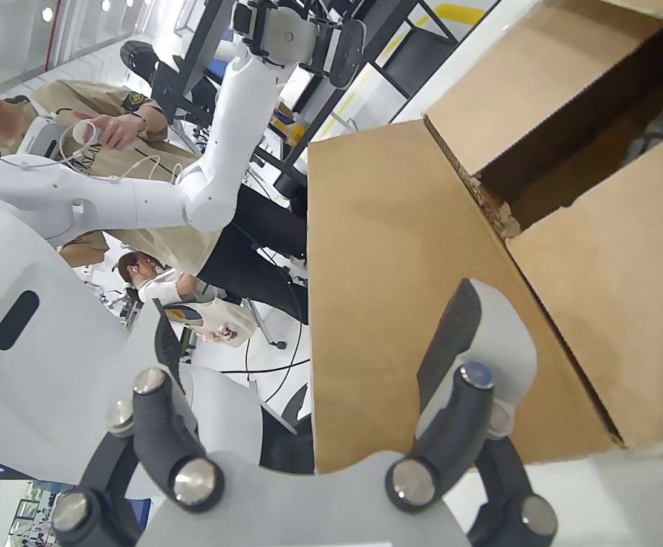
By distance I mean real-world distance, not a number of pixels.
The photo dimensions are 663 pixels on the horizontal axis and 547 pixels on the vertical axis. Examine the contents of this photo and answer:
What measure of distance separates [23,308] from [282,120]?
27.51 inches

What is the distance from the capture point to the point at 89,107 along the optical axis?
737 millimetres

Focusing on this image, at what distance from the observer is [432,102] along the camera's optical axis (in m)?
0.58

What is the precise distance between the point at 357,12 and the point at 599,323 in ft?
3.52

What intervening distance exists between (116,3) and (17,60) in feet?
5.16

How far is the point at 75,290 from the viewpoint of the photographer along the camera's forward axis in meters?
0.34

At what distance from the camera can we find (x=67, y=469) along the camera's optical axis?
0.31 m

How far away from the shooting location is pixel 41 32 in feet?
11.00

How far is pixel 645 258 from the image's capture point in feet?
0.37

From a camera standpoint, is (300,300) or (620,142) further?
(300,300)

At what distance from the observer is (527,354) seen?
0.08m

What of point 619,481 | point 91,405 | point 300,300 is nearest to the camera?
point 619,481

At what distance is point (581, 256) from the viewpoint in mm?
134

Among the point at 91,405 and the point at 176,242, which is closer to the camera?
the point at 91,405

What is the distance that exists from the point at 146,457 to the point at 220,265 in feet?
2.99

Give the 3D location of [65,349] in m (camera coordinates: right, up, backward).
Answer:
(-0.300, -0.087, -0.312)

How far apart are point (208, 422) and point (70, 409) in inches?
7.89

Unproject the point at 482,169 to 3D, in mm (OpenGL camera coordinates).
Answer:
(103, 70, -199)

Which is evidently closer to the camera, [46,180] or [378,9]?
[46,180]

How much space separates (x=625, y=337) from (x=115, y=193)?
62.1 cm

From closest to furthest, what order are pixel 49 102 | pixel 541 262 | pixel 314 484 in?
pixel 314 484
pixel 541 262
pixel 49 102

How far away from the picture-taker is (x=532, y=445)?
0.12 metres

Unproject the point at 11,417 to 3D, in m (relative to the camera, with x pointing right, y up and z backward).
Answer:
(-0.308, -0.140, -0.254)
